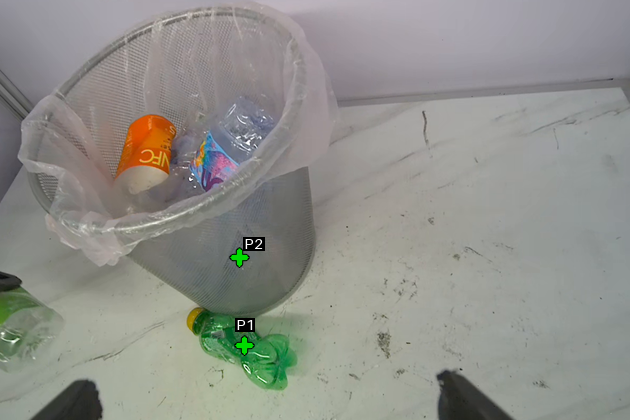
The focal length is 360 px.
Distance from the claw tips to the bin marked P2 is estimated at 24.8 centimeters.
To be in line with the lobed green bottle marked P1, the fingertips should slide 1.8 centimeters left.
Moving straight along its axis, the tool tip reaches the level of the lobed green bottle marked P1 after 22.5 centimeters.
